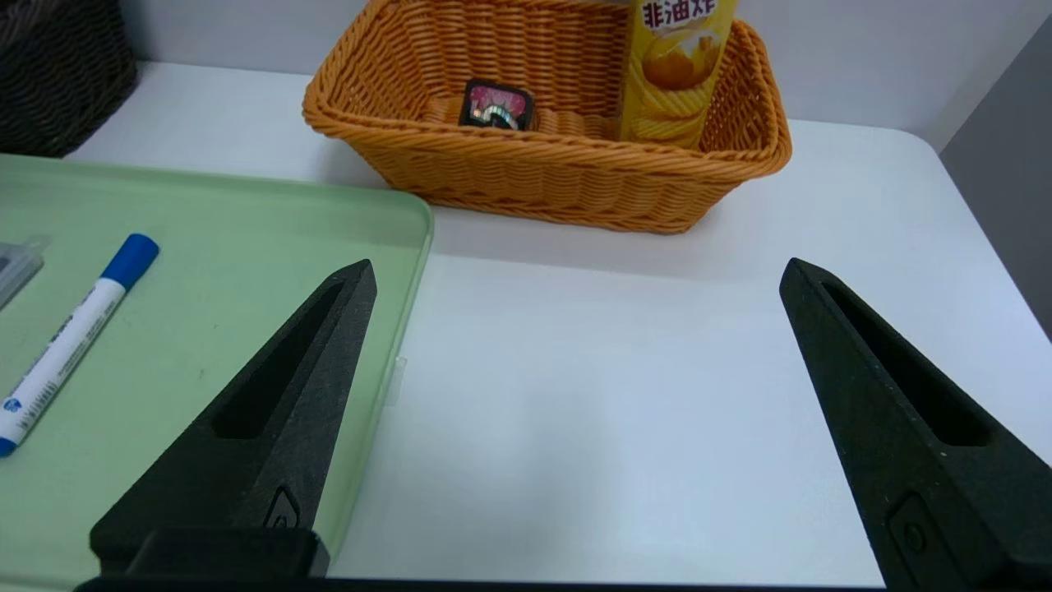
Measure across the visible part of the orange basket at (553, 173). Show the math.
True span ≈ 29.3 cm
Edge pixels: (313, 79), (789, 138)
Span in pixels = √((789 − 313)² + (138 − 79)²) = 480 px
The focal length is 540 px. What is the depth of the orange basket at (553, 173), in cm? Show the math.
Distance from the camera = focal length × true span ÷ span in pixels = 540 × 29.3 ÷ 480 = 33.0 cm
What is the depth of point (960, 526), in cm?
6.5
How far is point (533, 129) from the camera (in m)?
0.335
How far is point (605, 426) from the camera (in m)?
0.289
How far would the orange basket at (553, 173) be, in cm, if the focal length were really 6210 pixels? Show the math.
Distance from the camera = focal length × true span ÷ span in pixels = 6210 × 29.3 ÷ 480 = 379.1 cm
